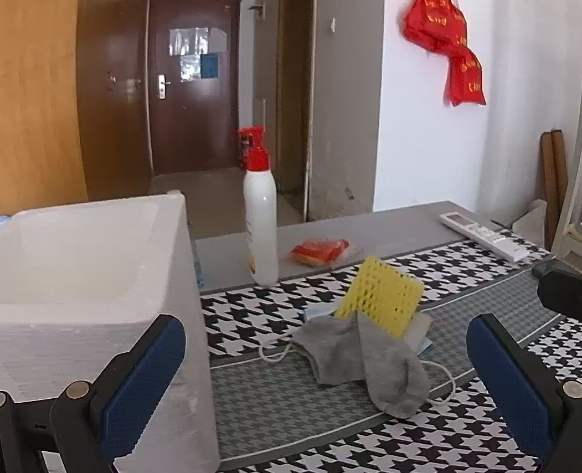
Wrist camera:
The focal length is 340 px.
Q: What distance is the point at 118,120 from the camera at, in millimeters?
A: 1907
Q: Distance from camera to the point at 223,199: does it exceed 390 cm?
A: No
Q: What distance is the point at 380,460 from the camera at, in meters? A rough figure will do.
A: 0.22
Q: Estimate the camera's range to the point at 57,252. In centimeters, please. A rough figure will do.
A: 26
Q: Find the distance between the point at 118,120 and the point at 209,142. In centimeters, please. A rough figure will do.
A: 186
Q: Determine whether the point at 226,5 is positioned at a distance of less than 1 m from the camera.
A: No
